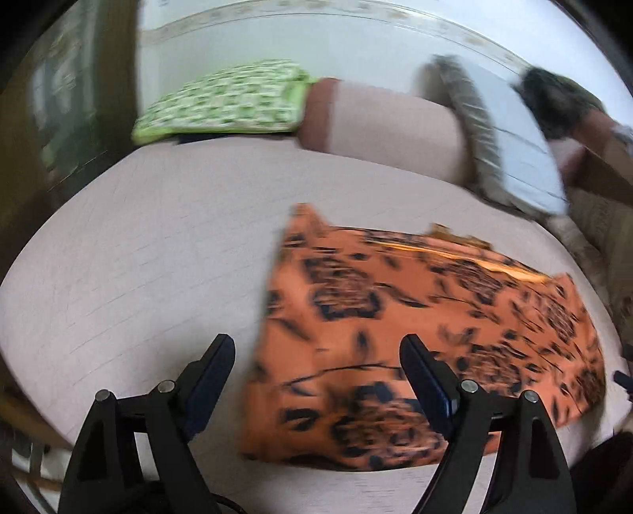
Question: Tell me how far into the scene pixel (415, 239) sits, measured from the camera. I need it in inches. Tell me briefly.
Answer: Roughly 11.4 inches.

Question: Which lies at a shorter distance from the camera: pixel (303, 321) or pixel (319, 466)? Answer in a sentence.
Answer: That's pixel (319, 466).

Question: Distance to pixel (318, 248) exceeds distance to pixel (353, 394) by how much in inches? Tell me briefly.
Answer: 4.0 inches.

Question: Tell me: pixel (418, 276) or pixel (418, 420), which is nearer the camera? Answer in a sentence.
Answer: Pixel (418, 420) is the nearer one.

